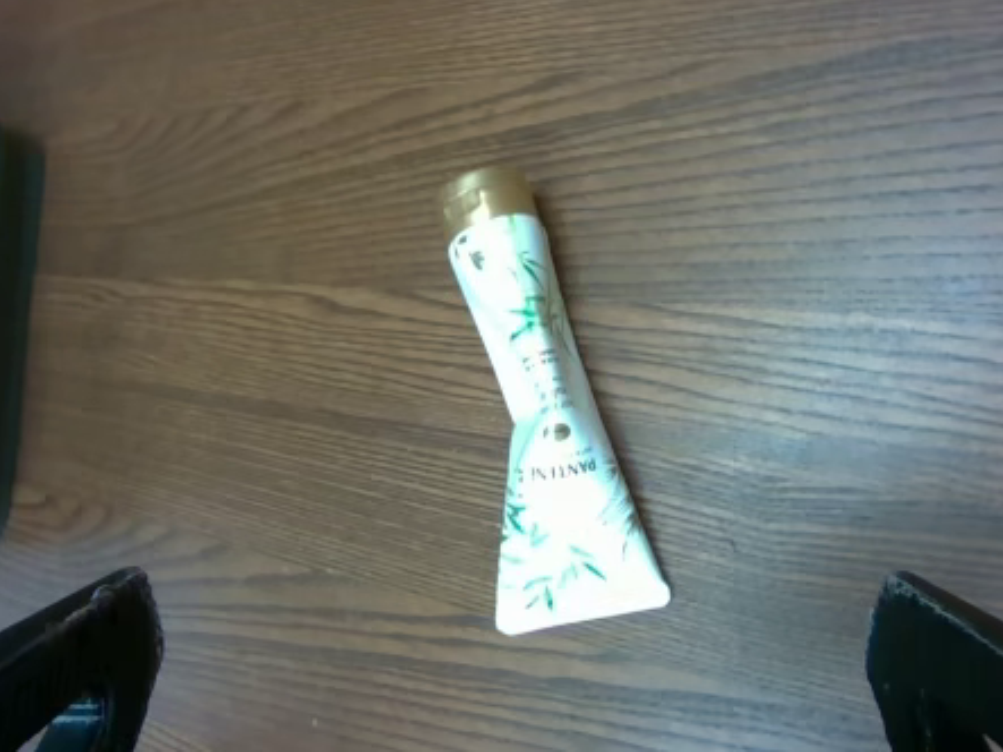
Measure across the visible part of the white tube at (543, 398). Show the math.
Real size: about 20.9 cm
Edges: (499, 169), (585, 618)
Size in pixels = sqrt((585 - 499)^2 + (618 - 169)^2) = 457 px
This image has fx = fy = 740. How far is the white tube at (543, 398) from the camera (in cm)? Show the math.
Distance = focal length * real size / size in pixels = 740 * 20.9 / 457 = 33.8 cm
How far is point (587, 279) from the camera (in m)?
0.37
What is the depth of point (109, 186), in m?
0.55
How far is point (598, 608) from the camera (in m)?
0.32
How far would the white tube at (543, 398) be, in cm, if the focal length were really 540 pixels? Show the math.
Distance = focal length * real size / size in pixels = 540 * 20.9 / 457 = 24.7 cm
